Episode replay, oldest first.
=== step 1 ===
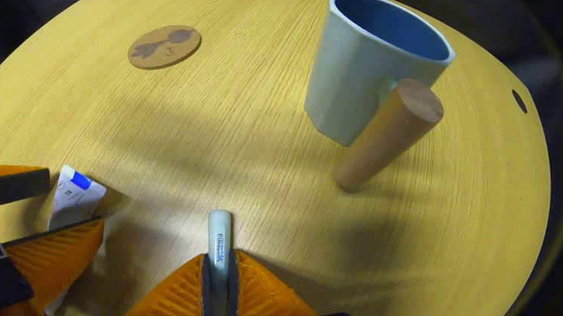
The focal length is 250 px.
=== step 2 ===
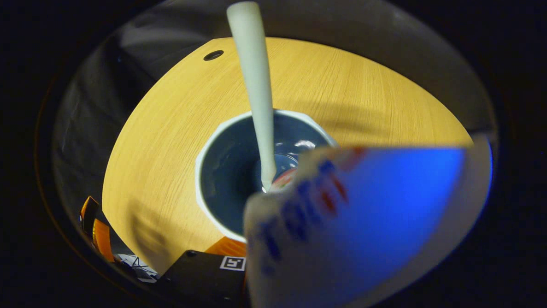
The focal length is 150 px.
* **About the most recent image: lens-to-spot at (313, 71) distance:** 0.243 m
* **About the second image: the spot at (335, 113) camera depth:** 0.218 m
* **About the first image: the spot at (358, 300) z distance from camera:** 0.145 m
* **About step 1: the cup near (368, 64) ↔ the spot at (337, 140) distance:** 0.089 m
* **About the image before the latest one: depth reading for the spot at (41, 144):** 0.157 m
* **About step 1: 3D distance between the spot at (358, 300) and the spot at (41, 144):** 0.340 m
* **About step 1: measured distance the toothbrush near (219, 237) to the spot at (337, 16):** 0.163 m
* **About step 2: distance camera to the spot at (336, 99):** 0.225 m
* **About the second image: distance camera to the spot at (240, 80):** 0.254 m
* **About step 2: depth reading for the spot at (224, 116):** 0.236 m
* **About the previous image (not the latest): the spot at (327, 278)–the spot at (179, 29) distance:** 0.330 m
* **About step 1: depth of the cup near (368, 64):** 0.112 m
